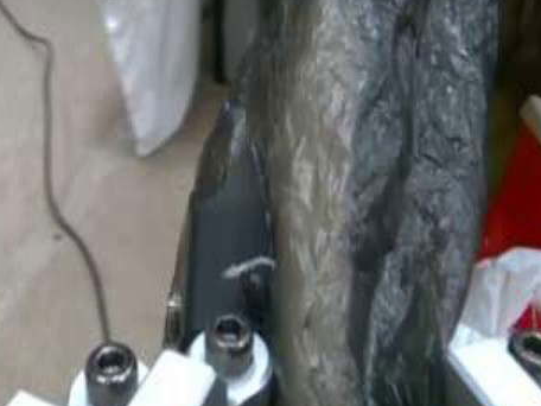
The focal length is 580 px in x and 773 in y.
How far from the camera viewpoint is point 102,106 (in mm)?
886

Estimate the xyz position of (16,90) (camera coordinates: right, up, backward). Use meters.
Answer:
(-0.412, 0.137, -0.897)

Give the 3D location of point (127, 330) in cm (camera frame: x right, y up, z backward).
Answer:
(-16.5, -11.1, -65.9)

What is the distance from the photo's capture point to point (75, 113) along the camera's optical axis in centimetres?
87.4

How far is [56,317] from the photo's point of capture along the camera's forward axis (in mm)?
657

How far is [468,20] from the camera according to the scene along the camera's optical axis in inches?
5.30

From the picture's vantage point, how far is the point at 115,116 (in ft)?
2.86

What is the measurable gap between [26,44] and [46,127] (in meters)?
0.20

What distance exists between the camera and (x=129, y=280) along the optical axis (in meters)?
0.70

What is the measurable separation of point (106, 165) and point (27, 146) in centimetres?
12.5

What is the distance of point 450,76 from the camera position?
129mm

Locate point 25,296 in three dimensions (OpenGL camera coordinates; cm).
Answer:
(-29.5, -8.5, -67.1)

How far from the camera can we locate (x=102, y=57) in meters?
0.96

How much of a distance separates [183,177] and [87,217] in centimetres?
14.1

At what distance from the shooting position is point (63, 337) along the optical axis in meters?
0.64
